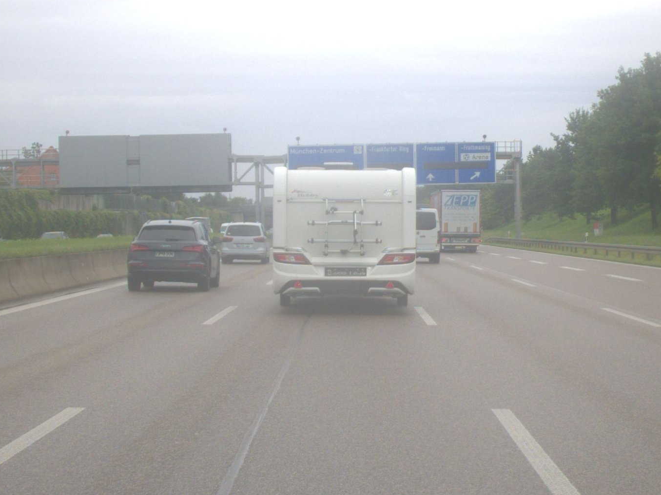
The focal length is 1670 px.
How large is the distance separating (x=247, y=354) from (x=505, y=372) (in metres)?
3.53

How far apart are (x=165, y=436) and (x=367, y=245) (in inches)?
594

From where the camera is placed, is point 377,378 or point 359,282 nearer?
point 377,378

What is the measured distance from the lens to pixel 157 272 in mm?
36326

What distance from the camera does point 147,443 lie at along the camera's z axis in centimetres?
1169

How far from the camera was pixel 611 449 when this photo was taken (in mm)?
11563

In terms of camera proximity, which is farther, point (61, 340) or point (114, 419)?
point (61, 340)

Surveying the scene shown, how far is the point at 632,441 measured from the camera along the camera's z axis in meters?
11.8

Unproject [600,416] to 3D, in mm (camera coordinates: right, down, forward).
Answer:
(2218, 1379, 13670)

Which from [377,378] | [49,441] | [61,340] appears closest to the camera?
[49,441]

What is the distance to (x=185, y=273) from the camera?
1430 inches

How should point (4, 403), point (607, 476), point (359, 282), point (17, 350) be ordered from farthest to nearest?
point (359, 282) → point (17, 350) → point (4, 403) → point (607, 476)

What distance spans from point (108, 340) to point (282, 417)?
9.36 meters

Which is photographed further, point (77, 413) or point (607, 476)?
point (77, 413)

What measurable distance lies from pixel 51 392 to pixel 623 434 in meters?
5.47

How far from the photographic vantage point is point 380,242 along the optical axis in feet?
88.4

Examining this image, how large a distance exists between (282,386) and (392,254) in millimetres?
11316

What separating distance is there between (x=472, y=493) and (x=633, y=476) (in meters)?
1.16

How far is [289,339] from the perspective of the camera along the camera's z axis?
2257cm

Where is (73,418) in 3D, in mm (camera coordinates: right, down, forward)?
(-2023, 1338, 13207)

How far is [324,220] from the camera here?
27.2 m

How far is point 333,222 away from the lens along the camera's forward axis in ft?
88.9

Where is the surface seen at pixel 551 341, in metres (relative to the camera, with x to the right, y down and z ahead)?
(2.98, 1.26, 22.45)
